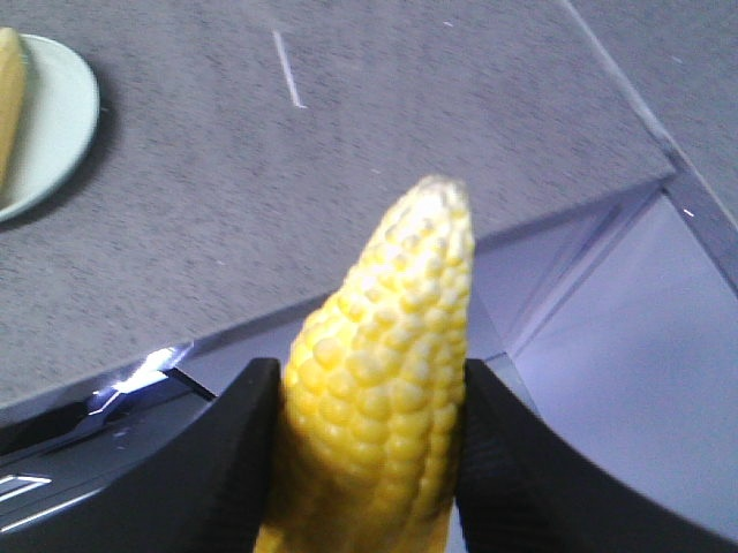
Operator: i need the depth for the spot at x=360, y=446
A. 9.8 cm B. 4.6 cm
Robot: A
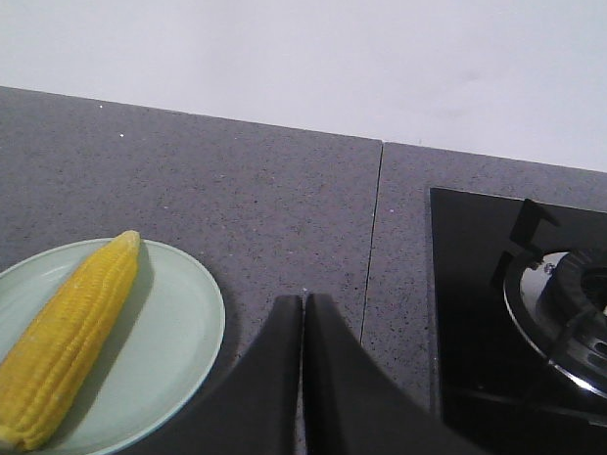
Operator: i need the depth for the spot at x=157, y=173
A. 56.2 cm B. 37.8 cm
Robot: A
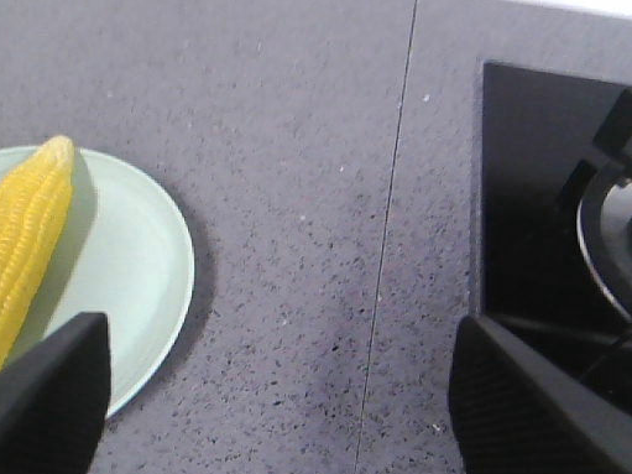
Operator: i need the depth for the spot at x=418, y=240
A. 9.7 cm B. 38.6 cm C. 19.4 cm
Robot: B
